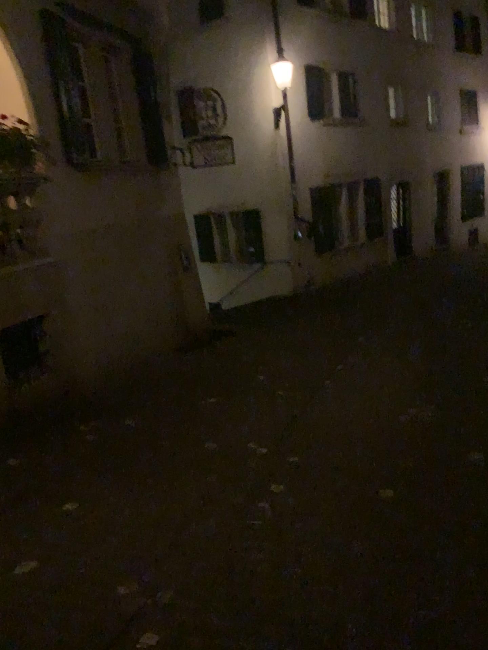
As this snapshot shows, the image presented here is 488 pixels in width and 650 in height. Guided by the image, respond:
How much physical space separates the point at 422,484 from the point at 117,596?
193cm

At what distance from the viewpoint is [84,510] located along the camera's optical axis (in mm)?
3387

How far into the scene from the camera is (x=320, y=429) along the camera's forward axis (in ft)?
15.1

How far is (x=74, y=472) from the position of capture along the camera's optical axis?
3957mm

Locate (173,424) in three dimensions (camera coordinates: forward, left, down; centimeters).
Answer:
(493, 64, 97)

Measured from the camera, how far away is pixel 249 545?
2881 millimetres

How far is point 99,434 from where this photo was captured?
15.5 ft

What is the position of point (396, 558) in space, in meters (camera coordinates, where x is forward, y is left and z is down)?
(2.62, -0.74, 1.17)

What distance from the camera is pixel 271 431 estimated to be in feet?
15.2

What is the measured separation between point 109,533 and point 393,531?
1.59 metres

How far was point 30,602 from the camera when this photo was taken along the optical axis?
2.52m

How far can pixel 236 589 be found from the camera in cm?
251

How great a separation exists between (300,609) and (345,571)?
0.34m

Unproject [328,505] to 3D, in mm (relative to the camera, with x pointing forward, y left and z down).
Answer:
(3246, -509, 1124)

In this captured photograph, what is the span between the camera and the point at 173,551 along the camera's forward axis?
2895 millimetres
